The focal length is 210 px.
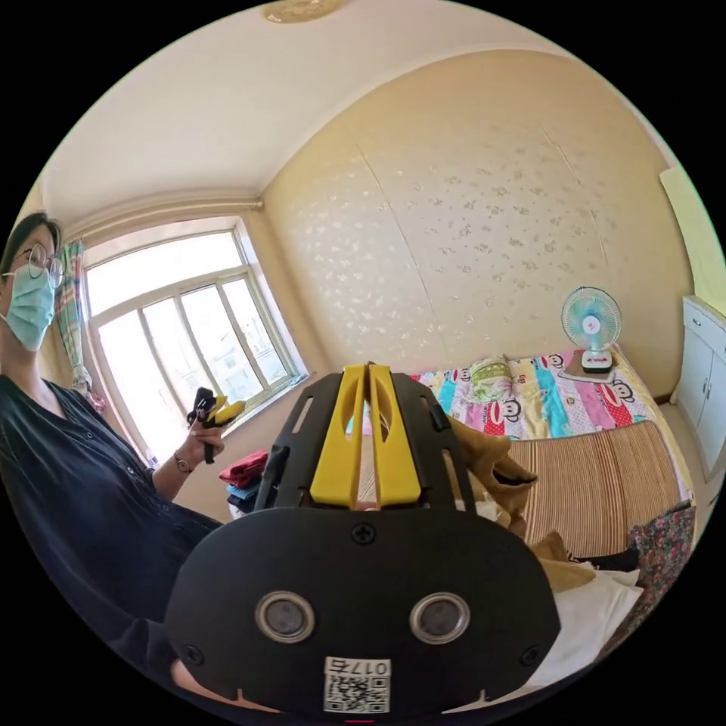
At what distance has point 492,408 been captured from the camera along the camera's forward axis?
1.068 meters

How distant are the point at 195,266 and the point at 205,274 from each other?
16.0cm

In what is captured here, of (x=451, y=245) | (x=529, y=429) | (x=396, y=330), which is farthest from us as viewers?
(x=396, y=330)

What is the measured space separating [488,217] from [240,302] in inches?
94.10

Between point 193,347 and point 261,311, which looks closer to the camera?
point 193,347

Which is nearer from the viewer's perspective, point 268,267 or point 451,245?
point 451,245

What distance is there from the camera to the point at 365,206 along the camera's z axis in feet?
4.811

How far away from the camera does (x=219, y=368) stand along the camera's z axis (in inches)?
68.60

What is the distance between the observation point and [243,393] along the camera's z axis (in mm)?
1888

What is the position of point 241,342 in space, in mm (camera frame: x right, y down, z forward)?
(-1227, -289, 1941)

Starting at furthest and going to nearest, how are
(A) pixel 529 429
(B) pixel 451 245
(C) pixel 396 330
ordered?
(C) pixel 396 330 → (B) pixel 451 245 → (A) pixel 529 429

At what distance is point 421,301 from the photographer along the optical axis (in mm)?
1601

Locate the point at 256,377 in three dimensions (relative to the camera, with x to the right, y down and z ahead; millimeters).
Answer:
(-1082, 72, 2014)

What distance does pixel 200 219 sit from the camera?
58.34 inches

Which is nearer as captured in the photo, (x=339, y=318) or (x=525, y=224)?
(x=525, y=224)

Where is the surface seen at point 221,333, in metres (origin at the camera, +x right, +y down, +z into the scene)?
(-1.386, -0.362, 1.808)

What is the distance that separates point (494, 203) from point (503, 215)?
9.7 cm

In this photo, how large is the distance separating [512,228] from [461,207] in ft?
1.226

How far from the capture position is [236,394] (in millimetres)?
1822

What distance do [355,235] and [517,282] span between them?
135.8 cm

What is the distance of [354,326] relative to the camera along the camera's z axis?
2.072 meters

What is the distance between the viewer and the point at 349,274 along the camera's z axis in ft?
6.053

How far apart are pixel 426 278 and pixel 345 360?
121.5 cm
